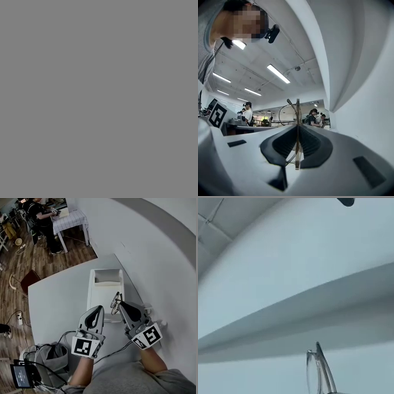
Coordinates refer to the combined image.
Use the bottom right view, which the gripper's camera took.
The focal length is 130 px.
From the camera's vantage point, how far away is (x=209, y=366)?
0.799 meters

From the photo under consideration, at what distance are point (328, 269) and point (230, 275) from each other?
76.8cm

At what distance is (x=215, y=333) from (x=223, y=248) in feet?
5.642

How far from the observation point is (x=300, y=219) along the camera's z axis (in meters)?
0.732

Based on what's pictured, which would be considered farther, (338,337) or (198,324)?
(198,324)

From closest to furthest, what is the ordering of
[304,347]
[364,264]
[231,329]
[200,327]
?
[364,264] → [304,347] → [231,329] → [200,327]

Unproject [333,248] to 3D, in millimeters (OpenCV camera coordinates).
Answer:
(119, -152, 431)

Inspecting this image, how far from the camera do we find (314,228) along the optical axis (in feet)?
1.885

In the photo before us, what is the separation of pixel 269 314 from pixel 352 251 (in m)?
0.370

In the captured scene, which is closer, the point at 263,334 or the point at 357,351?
the point at 357,351

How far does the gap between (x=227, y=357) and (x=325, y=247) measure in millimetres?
820

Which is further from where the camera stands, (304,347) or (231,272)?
(231,272)

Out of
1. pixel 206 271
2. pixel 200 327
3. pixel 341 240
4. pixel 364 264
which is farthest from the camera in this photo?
pixel 206 271

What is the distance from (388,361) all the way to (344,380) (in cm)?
14.8

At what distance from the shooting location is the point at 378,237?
1.181ft

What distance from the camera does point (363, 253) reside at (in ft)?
1.209

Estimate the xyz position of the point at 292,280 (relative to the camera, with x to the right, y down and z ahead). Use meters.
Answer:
(-0.013, -0.053, 0.470)

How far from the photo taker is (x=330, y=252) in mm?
433

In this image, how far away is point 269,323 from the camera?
1.942ft

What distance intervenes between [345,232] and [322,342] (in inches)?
15.12

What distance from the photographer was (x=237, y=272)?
856 mm

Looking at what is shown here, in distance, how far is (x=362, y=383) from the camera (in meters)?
0.316

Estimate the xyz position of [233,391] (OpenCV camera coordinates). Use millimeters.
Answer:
(-350, 520, 539)
